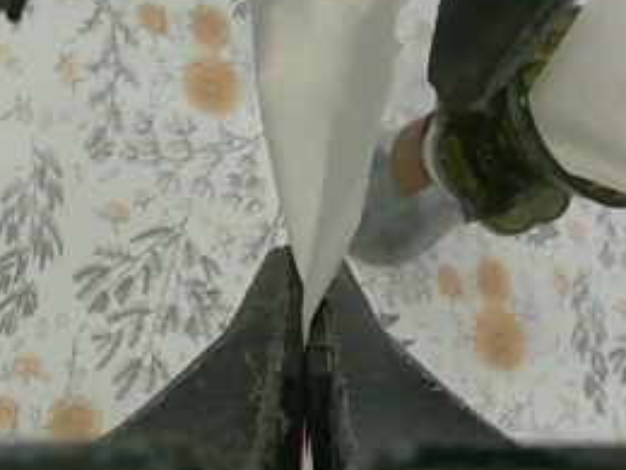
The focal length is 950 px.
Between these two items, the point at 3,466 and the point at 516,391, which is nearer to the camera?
the point at 3,466

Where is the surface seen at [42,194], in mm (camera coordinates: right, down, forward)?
(-151, -23, 525)

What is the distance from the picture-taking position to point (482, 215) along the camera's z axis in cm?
50.5

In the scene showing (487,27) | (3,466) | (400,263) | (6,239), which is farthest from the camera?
(400,263)

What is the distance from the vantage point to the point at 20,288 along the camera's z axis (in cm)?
50.9

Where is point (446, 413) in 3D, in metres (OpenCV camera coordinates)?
(0.012, 0.016, 0.087)

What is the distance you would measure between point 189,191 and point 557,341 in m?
0.297

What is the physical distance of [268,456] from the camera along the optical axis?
0.252 feet

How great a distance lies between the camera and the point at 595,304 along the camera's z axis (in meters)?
0.716

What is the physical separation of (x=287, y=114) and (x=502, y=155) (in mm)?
365

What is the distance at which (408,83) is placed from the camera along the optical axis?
2.186 ft

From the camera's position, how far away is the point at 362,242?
2.030ft

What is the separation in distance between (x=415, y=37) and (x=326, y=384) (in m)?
0.610

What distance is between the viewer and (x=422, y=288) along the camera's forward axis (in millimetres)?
640

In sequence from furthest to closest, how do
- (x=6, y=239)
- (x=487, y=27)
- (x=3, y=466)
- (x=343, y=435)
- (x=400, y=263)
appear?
(x=400, y=263), (x=6, y=239), (x=487, y=27), (x=343, y=435), (x=3, y=466)

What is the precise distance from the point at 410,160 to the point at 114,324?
0.624ft

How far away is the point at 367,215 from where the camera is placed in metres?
0.610

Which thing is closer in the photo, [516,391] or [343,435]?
[343,435]

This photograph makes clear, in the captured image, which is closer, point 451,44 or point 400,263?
point 451,44

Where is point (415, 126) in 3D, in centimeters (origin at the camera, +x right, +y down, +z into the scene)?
(5.9, -6.3, 54.4)

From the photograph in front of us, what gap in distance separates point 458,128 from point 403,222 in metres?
0.090

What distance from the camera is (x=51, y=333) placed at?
20.17 inches
